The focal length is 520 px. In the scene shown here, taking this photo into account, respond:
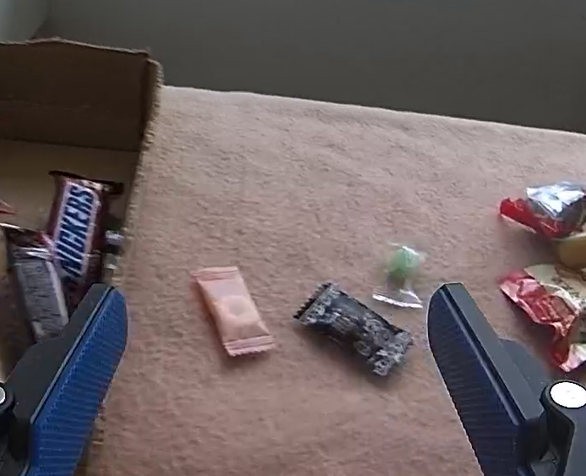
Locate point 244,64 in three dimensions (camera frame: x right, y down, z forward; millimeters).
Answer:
(-75, -270, 779)

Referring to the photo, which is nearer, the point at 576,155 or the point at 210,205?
the point at 210,205

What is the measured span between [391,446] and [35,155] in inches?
9.38

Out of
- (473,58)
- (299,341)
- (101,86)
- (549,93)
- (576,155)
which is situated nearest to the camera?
(299,341)

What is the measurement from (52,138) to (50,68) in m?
0.043

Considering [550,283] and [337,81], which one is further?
[337,81]

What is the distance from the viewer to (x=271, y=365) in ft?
0.705

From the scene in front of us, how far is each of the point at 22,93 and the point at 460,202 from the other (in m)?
0.274

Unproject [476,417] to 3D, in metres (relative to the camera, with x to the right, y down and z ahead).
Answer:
(0.033, 0.034, 0.088)

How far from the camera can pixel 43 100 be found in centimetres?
26.6

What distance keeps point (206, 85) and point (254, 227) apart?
1.943 ft

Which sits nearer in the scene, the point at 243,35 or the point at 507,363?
the point at 507,363

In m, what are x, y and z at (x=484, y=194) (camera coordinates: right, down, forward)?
(0.127, -0.026, 0.328)

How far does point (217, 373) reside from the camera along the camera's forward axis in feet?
0.675

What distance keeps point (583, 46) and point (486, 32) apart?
0.222m

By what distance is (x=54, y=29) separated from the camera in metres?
0.698

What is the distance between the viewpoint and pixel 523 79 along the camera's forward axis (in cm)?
85.1

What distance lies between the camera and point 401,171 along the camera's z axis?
32.9 centimetres

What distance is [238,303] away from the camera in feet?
0.748

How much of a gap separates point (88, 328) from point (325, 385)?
13.4cm

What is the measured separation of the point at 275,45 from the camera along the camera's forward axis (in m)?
0.762

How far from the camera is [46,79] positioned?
0.259 m

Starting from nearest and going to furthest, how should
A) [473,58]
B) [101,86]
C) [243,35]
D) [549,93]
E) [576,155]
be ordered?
[101,86] → [576,155] → [243,35] → [473,58] → [549,93]
